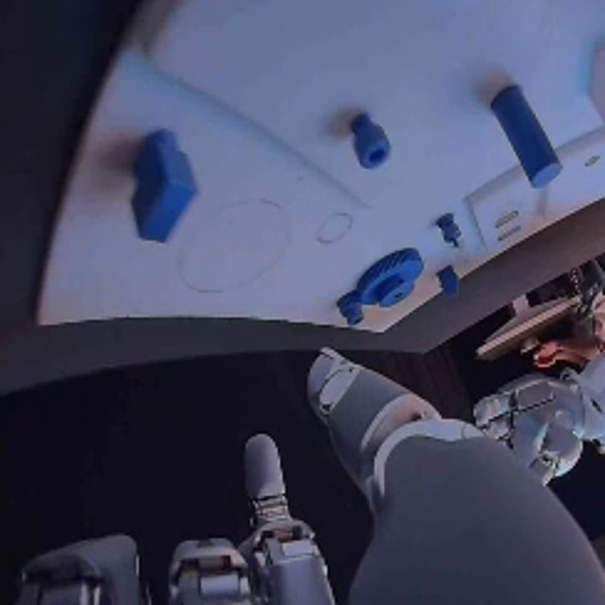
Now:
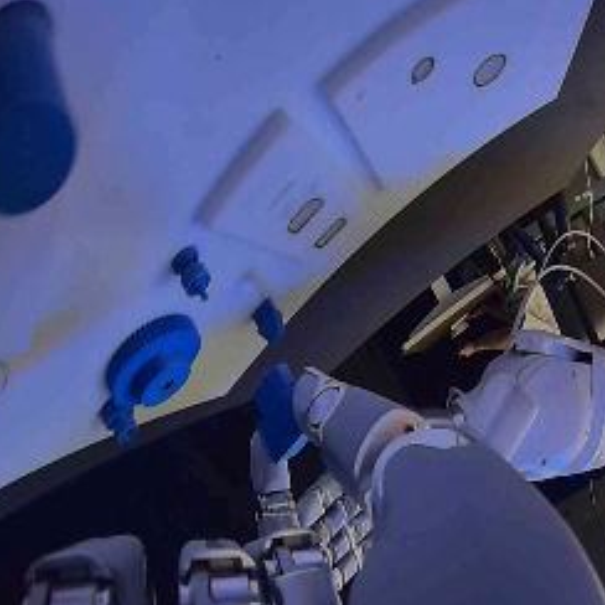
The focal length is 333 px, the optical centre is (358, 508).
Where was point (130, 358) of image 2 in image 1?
[385, 269]
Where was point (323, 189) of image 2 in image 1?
[521, 208]
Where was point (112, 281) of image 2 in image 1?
[417, 212]
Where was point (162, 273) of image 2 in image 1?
[432, 223]
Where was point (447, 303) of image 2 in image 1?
[524, 317]
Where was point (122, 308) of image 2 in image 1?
[406, 231]
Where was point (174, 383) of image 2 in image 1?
[402, 295]
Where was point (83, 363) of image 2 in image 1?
[367, 253]
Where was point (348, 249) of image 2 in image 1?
[507, 247]
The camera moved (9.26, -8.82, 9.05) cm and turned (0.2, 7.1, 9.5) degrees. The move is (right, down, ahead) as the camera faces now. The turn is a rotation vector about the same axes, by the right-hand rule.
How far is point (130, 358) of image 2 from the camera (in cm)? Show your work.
Same point in image 1: (385, 269)
Lens distortion: too large to triangulate
Depth by eye ≈ 14.5 cm
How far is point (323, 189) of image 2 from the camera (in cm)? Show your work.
Same point in image 1: (521, 208)
Lens distortion: too large to triangulate
Depth by eye ≈ 14.2 cm
